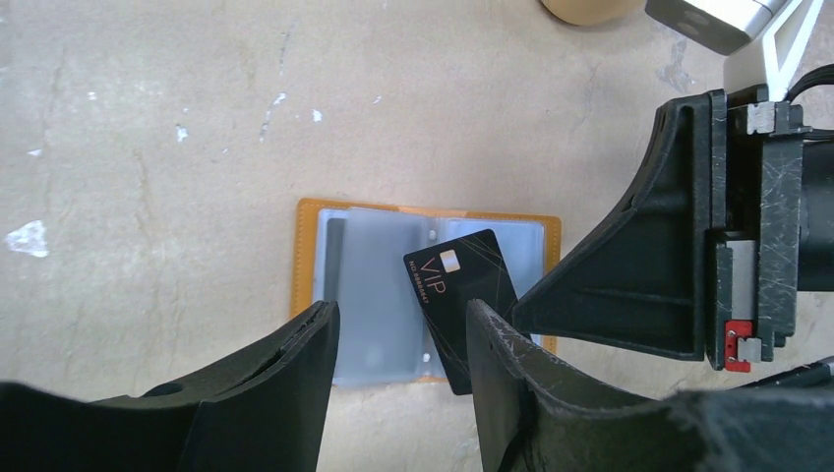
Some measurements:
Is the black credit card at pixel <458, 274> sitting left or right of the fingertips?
Right!
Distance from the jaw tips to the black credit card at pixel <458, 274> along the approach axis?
Approx. 0.054m.
